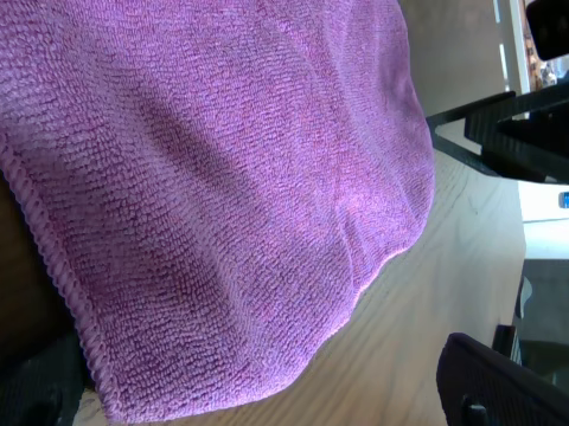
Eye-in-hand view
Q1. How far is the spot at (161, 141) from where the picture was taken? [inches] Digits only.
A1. 4.5

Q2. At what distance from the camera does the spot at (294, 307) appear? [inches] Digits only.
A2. 5.8

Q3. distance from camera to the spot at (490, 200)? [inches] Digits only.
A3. 21.7

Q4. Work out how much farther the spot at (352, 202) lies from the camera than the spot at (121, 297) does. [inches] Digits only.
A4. 4.3

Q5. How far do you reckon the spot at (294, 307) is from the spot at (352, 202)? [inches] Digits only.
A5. 3.0

